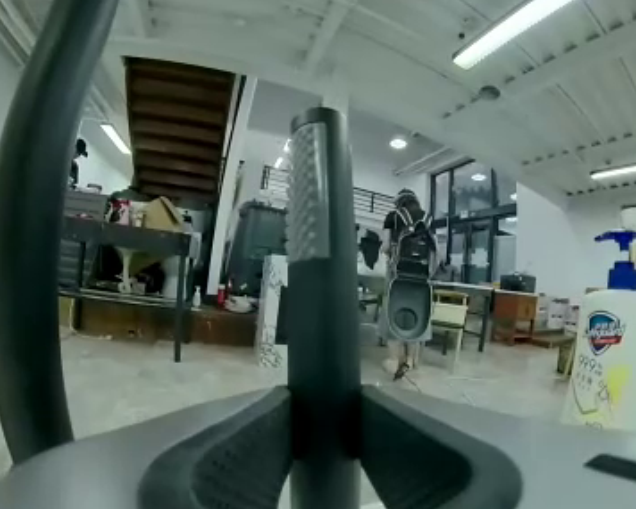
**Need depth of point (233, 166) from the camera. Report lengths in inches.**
98.3 inches

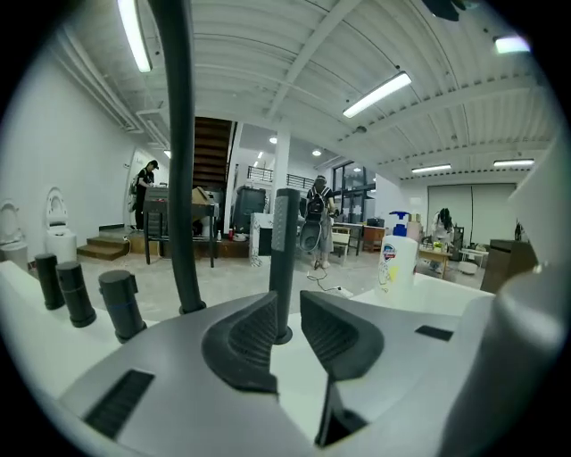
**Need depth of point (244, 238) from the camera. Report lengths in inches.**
89.8 inches

